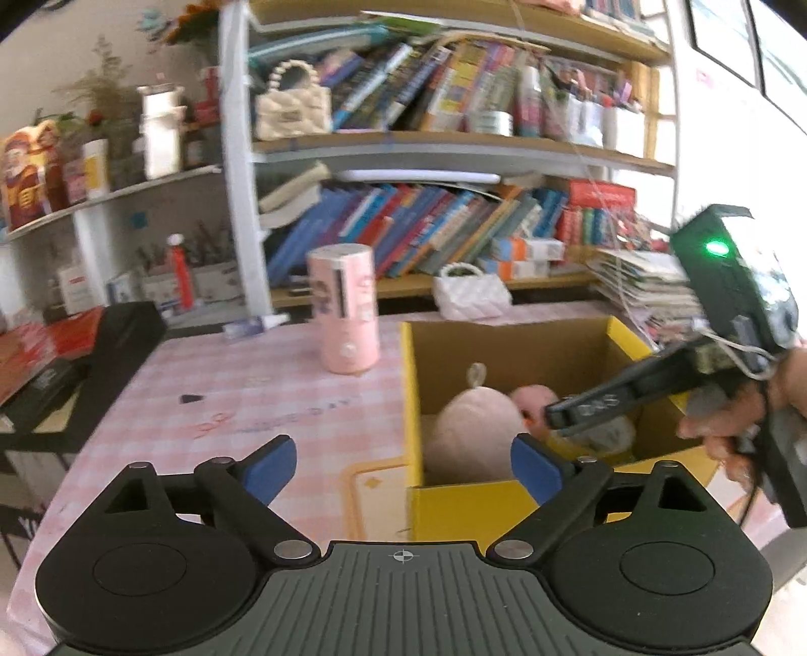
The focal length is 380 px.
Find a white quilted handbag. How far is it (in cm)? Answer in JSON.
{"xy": [471, 298], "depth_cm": 63.3}
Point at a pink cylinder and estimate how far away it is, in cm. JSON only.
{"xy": [348, 313], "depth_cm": 46.9}
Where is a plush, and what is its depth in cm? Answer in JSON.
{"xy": [474, 434], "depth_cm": 25.6}
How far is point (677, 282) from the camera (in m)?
0.540
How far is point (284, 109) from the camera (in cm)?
50.3
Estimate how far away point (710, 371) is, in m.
0.137
